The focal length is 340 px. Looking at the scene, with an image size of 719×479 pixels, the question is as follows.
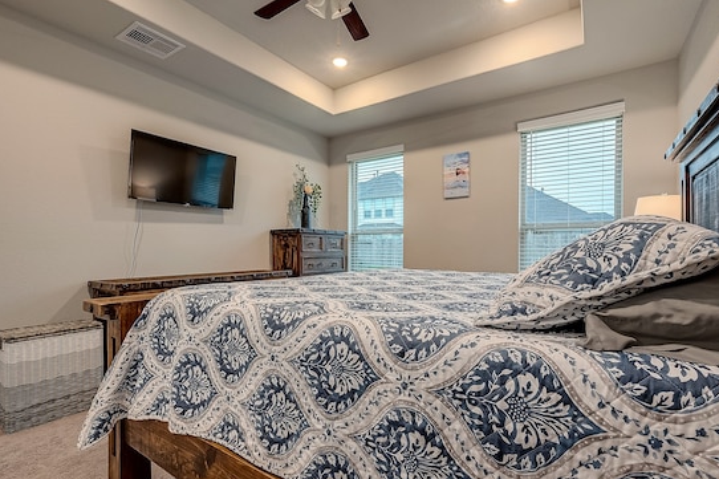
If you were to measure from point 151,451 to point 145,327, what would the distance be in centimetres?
45

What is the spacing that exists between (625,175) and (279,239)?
3656mm

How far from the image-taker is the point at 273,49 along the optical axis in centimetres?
351

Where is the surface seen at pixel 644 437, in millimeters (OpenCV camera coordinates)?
(458, 318, 513)

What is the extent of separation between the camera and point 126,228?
9.91 ft

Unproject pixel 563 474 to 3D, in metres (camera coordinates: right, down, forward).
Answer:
(0.36, 0.41, 0.56)

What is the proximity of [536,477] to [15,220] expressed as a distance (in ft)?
10.9

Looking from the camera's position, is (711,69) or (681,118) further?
(681,118)

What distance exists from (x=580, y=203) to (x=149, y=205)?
161 inches

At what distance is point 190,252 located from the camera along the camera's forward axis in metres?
3.46

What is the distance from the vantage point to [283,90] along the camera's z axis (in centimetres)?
368

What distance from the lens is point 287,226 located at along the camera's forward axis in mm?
4451

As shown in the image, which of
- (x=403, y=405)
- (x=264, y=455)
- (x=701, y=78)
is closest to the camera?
(x=403, y=405)

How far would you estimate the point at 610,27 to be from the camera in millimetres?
2506

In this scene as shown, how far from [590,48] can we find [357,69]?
2222 mm

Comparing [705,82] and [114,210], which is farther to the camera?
[114,210]

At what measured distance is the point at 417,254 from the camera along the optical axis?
14.1 ft

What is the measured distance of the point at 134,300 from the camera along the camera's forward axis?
1437 mm

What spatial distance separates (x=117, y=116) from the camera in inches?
118

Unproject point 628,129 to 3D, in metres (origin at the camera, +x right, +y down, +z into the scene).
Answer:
(2.47, -1.01, 3.04)

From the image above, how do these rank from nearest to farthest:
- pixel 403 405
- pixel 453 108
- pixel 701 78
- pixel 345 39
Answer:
pixel 403 405 → pixel 701 78 → pixel 345 39 → pixel 453 108

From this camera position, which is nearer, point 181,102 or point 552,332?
point 552,332

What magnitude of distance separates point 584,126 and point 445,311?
3281 millimetres
